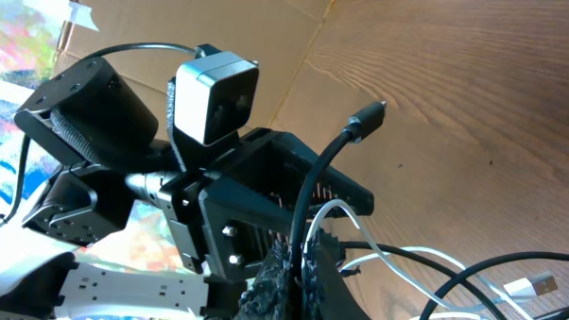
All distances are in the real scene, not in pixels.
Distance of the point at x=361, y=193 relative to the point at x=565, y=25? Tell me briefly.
They're about 31.6 cm apart.
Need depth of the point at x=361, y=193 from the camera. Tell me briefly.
It's 18.5 cm away.
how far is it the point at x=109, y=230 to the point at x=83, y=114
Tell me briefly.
Somewhere around 10.5 cm.
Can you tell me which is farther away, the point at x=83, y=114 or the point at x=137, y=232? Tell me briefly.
I think the point at x=137, y=232.
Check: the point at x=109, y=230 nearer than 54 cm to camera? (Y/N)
Y
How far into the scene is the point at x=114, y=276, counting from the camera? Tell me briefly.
It's 44.3 cm away.
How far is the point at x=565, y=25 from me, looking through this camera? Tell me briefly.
It's roughly 30.9 cm from the lens.
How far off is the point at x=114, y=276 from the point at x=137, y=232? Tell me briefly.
About 66.8 cm.
